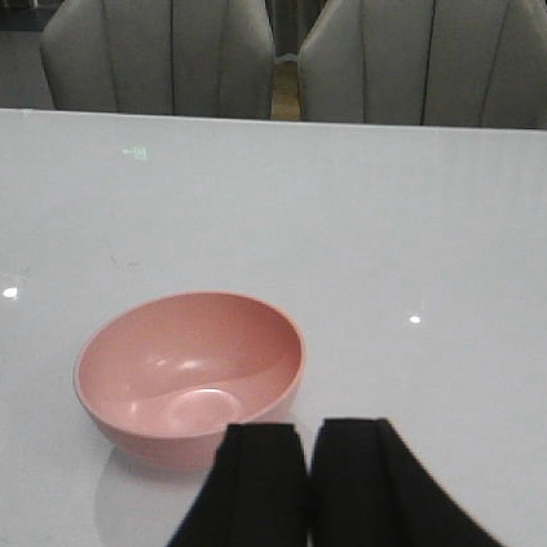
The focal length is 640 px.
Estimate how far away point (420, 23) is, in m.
1.21
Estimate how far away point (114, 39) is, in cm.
132.6
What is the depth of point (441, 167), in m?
0.75
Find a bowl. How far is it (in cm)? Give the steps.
Location: (186, 365)
Edge pixels: (101, 431), (282, 314)
Size in the image = sqrt((282 - 101)**2 + (431 - 314)**2) = 216 px
Physical size ~ 13.1 cm
Distance = focal length * physical size / size in the image = 640 * 13.1 / 216 = 38.8 cm
